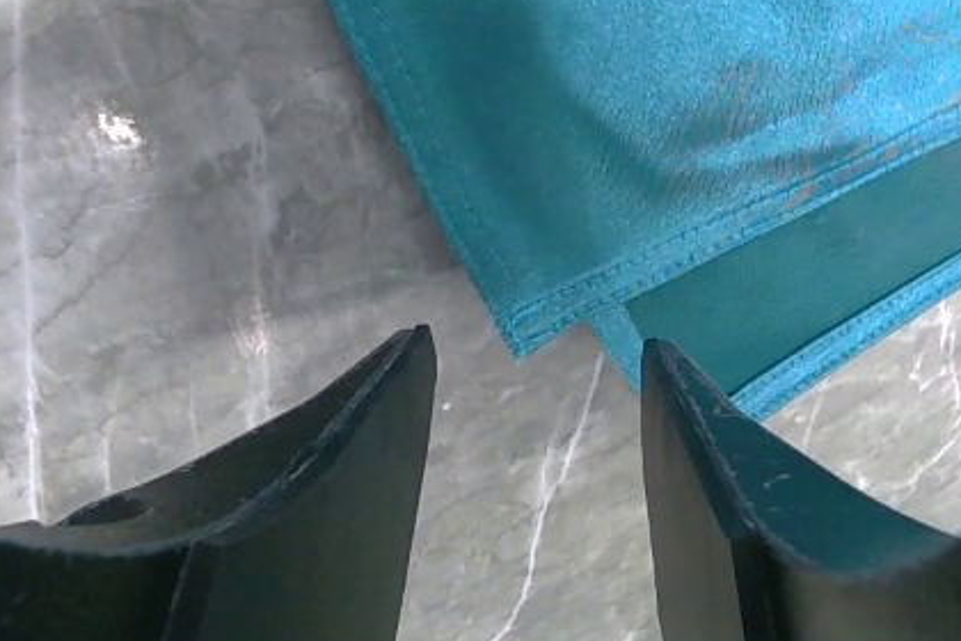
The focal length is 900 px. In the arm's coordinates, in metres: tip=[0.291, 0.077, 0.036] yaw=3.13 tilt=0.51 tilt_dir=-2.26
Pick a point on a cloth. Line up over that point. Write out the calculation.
Cloth: at (753, 14)
Going straight down, the gripper lands at: (501, 293)
Offset right in the picture: about 0.051 m
Offset up in the picture: about 0.047 m
Picture right, in the arm's axes = (cos(yaw), sin(yaw)) = (cos(3.13), sin(3.13)) = (-1.000, 0.012)
Picture up, in the arm's axes = (-sin(yaw), cos(yaw)) = (-0.012, -1.000)
Move = offset right * picture right + offset up * picture up = 0.051 * (-1.000, 0.012) + 0.047 * (-0.012, -1.000) = (-0.052, -0.046) m
Goal = tip + move = (0.291, 0.077) + (-0.052, -0.046) = (0.239, 0.031) m
Length of the move = sqrt((-0.052)^2 + (-0.046)^2) = 0.069 m
Lined up to begin with (within 0.02 m)? 0.069 >= 0.02, so no
